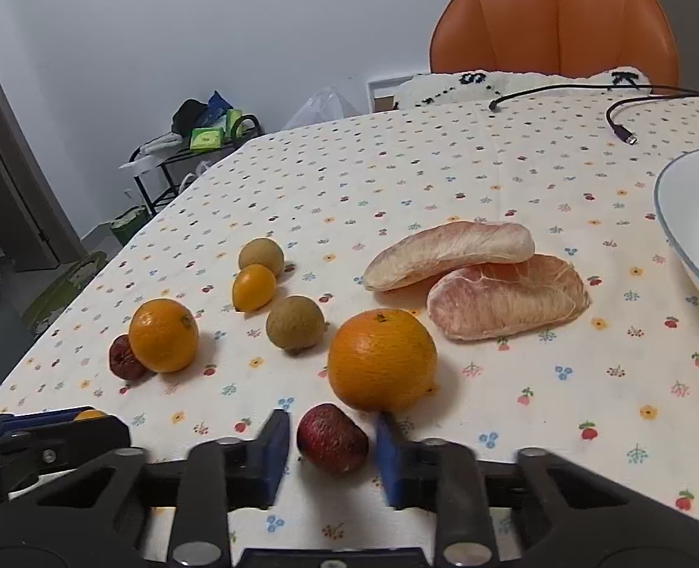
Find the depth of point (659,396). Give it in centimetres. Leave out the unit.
14.6
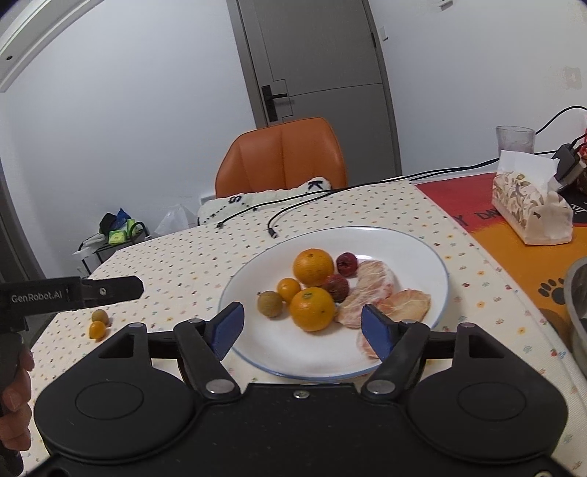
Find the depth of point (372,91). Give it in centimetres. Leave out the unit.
153.2
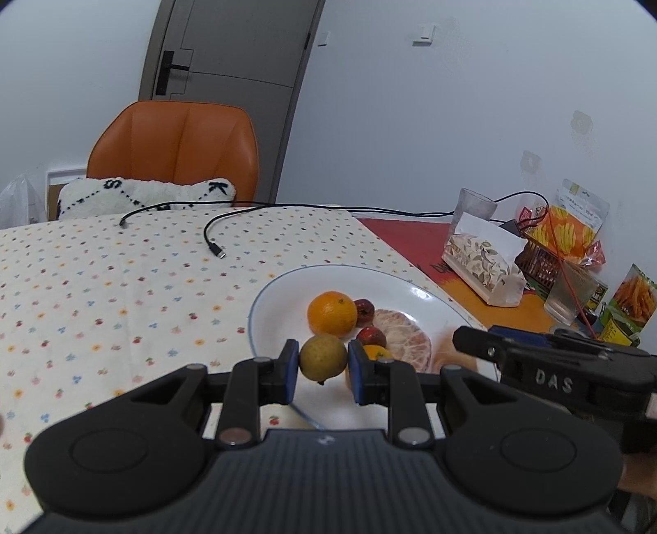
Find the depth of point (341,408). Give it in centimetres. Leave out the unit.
20.4
